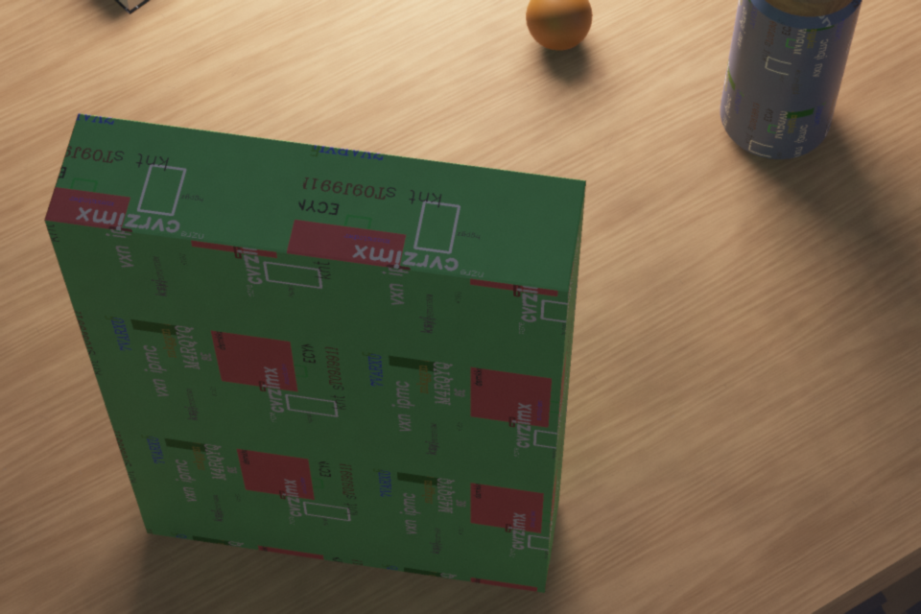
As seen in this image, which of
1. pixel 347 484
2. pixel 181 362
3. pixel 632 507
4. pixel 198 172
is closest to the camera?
pixel 198 172

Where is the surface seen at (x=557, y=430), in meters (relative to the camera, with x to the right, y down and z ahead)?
(0.043, 0.054, 0.902)

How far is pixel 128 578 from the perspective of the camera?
106.5 cm

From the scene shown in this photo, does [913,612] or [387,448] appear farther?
[913,612]

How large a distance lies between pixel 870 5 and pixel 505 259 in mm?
530

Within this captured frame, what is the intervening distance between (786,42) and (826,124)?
0.10m

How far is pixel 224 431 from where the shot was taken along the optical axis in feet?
3.14

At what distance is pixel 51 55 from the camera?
4.059ft

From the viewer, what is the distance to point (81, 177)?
0.83 m

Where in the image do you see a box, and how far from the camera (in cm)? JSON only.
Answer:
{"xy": [327, 343], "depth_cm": 86.7}

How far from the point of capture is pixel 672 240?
1.17 meters

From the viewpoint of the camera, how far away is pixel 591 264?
116.0 cm

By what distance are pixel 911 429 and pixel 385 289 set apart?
40.2 centimetres

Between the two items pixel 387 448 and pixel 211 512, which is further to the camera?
pixel 211 512

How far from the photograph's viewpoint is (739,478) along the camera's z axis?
3.583 ft

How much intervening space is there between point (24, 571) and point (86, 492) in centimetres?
5.3

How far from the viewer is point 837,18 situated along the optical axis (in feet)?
3.56

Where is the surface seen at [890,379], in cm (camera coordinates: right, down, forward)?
(23.5, 3.9, 112.2)
